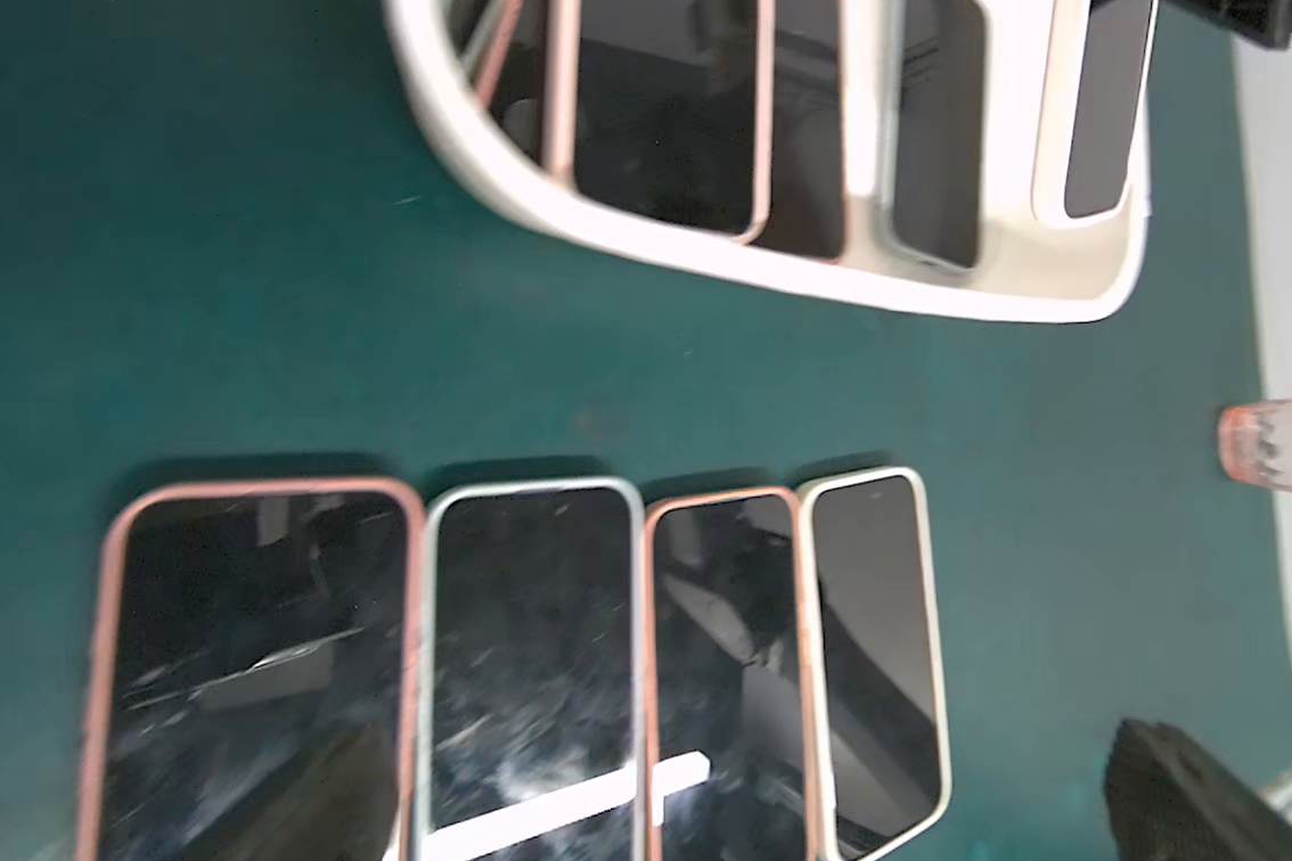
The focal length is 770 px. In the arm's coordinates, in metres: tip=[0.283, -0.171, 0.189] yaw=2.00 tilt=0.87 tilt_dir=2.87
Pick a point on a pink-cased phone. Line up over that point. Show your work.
Pink-cased phone: at (1109, 27)
Spot straight below the gripper: (408, 590)
Offset right in the image ≈ 0.182 m
Offset up in the image ≈ 0.173 m
Image right, in the arm's axes = (cos(yaw), sin(yaw)) = (cos(2.00), sin(2.00)) = (-0.416, 0.909)
Image up, in the arm's axes = (-sin(yaw), cos(yaw)) = (-0.909, -0.416)
Move = offset right × image right + offset up × image up = 0.182 × (-0.416, 0.909) + 0.173 × (-0.909, -0.416) = (-0.233, 0.093) m
Goal = tip + move = (0.283, -0.171) + (-0.233, 0.093) = (0.050, -0.078) m
Distance to move = √((-0.233)² + 0.093²) = 0.251 m
Lined up to begin with (within 0.02 m)? 0.251 ≥ 0.02, so no
